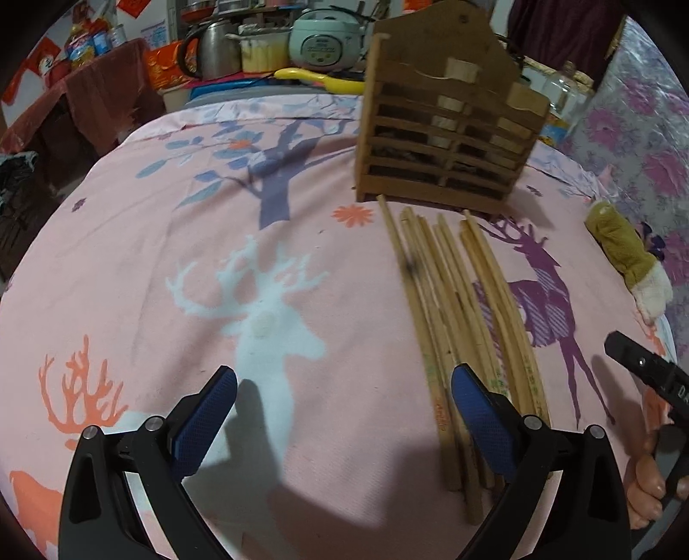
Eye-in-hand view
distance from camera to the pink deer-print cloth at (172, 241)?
6.3 inches.
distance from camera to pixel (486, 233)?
8.2 inches.
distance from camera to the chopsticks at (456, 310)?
6.1 inches.
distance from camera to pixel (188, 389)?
4.3 inches.
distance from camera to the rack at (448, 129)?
6.3 inches.
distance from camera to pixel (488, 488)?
3.7 inches.
